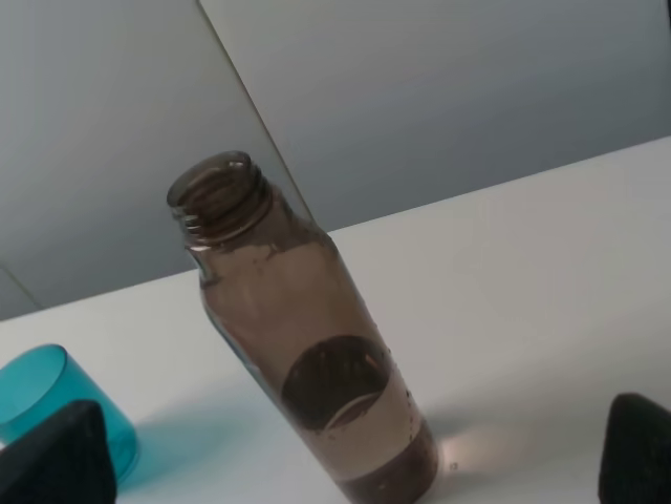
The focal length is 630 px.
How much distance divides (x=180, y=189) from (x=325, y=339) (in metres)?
0.089

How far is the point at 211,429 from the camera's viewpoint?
1.475ft

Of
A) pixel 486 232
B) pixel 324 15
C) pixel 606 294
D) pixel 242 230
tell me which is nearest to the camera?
pixel 242 230

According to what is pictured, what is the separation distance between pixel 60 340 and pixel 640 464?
61.4cm

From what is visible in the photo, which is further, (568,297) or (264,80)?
(264,80)

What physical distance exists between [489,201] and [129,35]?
0.383 m

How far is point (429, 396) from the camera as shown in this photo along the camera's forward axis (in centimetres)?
39.6

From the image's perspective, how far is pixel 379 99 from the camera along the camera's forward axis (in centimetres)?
64.9

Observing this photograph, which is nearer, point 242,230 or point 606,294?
point 242,230

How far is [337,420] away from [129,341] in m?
0.332

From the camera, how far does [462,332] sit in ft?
1.389

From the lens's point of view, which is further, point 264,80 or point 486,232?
point 264,80

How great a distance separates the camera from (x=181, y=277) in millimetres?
622

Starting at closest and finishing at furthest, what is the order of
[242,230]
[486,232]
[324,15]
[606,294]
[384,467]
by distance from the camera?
[242,230], [384,467], [606,294], [486,232], [324,15]

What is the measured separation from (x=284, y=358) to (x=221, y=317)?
0.033m

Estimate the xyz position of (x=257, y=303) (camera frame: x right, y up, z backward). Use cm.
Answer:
(-3.2, -2.0, -26.4)

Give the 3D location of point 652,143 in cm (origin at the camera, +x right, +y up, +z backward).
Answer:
(24.8, 8.8, -49.6)

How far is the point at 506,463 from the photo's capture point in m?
0.339

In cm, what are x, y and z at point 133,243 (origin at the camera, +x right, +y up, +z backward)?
(-24.8, 1.7, -78.7)

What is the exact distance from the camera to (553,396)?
35.8 cm

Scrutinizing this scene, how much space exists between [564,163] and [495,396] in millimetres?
386

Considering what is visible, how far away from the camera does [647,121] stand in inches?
25.11

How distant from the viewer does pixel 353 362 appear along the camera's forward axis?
0.290 meters
